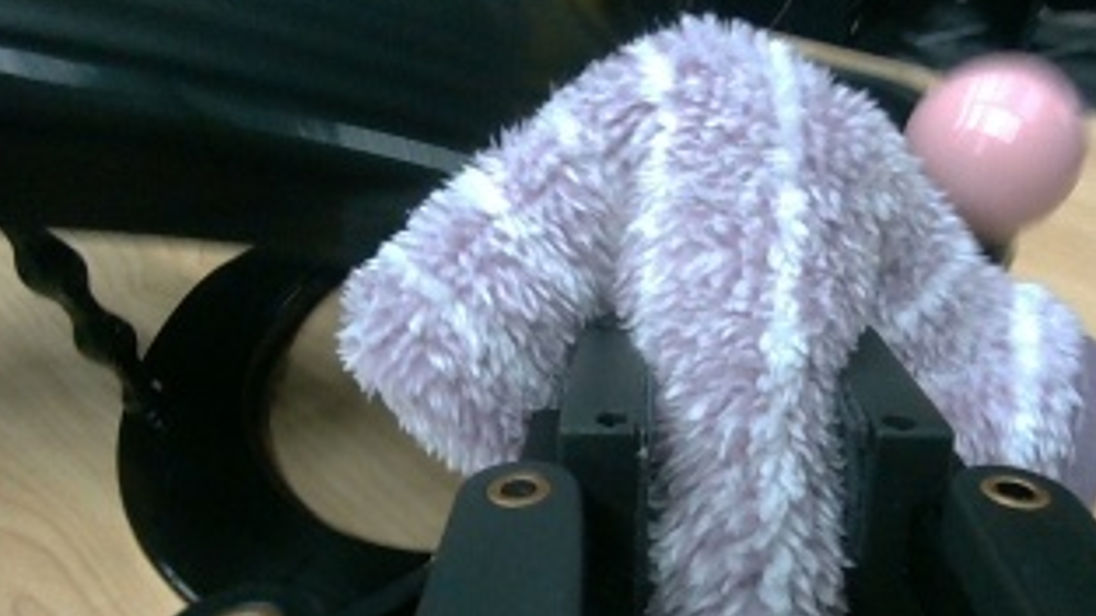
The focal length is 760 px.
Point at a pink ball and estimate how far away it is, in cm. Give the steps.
Location: (996, 134)
Opposite edges: (952, 70), (1060, 203)
Apparent size = sqrt((1060 - 952)**2 + (203 - 70)**2) = 171 px
Actual size ~ 3.2 cm
Distance = focal length * actual size / apparent size = 760 * 3.2 / 171 = 14.2 cm
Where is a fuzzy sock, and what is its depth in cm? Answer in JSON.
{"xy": [747, 355], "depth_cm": 8.6}
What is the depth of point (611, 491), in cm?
7.6
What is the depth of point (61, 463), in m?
0.270
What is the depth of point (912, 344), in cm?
10.8
